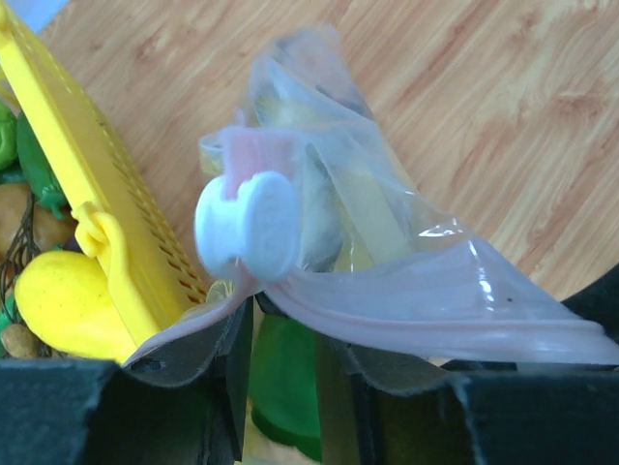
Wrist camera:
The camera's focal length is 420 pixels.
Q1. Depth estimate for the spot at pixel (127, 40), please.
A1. 51.5 centimetres

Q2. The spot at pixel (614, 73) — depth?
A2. 42.8 centimetres

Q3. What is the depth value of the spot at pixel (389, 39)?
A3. 46.9 centimetres

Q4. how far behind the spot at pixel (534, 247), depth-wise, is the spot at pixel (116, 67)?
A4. 10.9 centimetres

